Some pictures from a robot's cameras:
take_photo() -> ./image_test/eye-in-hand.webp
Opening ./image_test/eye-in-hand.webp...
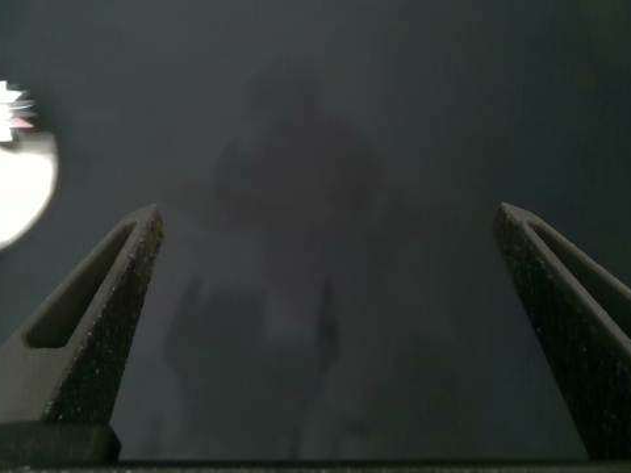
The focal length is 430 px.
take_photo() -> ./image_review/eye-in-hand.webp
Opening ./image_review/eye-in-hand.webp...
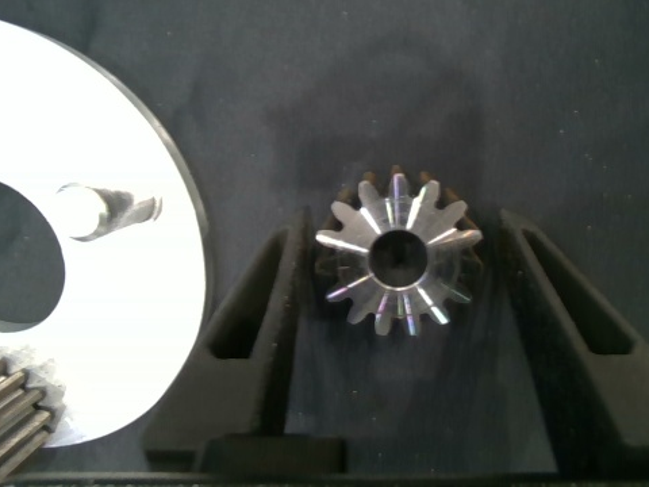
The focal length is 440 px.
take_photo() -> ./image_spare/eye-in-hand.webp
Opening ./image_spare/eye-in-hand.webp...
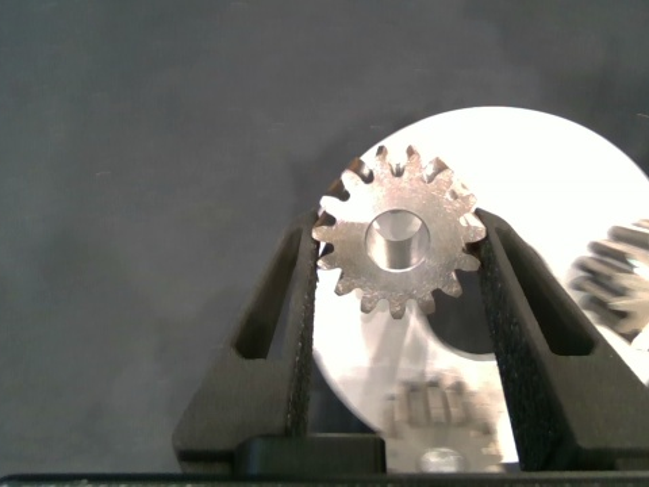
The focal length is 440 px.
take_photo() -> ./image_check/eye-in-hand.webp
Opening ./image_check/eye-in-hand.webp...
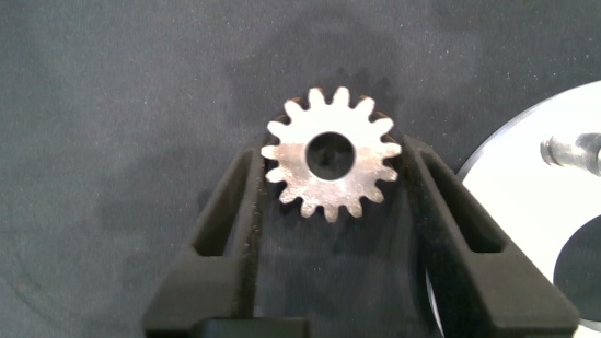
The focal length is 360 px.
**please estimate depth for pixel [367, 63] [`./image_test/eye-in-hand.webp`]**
about 36.0 centimeters

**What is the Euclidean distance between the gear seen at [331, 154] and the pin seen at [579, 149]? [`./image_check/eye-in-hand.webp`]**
about 7.3 centimeters

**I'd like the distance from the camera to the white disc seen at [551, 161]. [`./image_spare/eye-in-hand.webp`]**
about 14.7 centimeters

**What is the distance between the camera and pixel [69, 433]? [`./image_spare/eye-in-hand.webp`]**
about 20.0 centimeters

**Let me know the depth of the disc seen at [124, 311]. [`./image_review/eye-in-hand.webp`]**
about 14.1 centimeters

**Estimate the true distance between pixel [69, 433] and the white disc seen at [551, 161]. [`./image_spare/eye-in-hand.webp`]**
about 22.7 centimeters

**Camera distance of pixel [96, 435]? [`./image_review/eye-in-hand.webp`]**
about 15.4 centimeters

